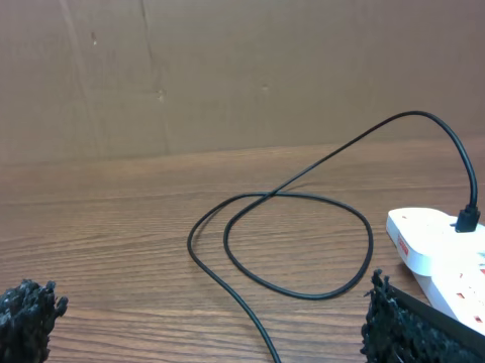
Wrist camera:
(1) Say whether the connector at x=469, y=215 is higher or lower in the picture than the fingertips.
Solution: higher
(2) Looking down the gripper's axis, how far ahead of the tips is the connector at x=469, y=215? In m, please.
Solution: ~0.163 m
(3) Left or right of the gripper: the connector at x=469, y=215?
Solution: right
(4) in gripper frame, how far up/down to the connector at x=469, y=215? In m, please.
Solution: 0.068 m down
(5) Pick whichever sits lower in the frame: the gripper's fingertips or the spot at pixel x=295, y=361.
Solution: the spot at pixel x=295, y=361
